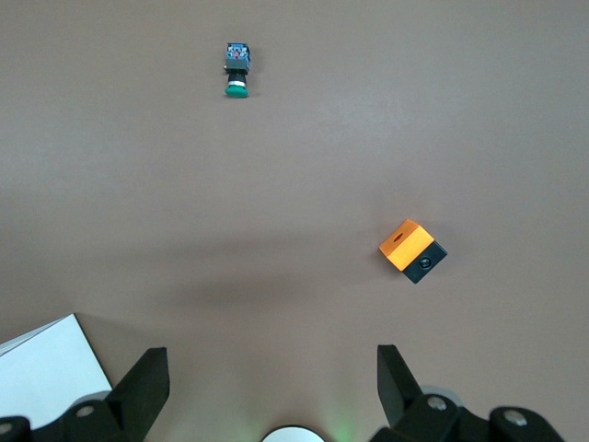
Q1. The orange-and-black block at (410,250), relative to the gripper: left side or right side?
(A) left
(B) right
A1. B

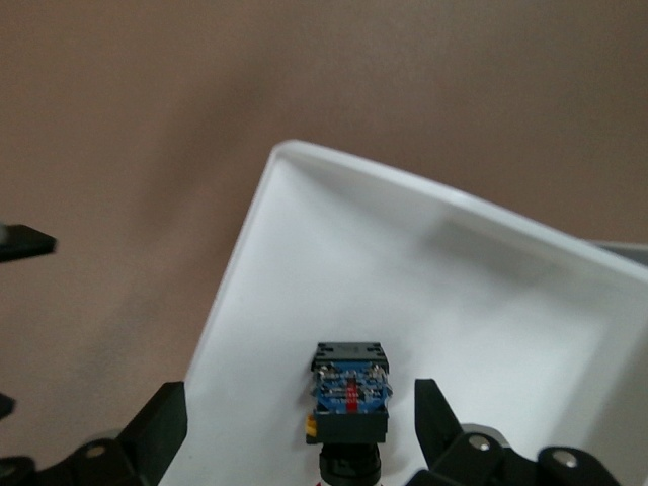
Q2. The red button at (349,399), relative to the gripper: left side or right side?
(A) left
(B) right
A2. B

